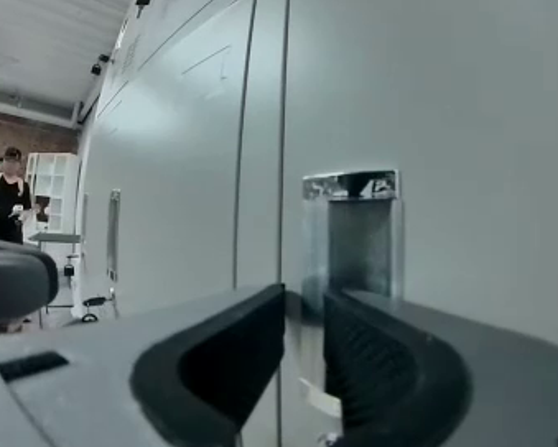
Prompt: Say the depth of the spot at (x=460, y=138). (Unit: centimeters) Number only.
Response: 6.4

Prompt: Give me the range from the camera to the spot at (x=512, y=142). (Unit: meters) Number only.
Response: 0.053

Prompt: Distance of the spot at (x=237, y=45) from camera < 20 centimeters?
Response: Yes.

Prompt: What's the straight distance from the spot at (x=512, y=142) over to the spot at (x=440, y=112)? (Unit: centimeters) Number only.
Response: 2.6

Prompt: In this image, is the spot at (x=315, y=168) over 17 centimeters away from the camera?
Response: No.

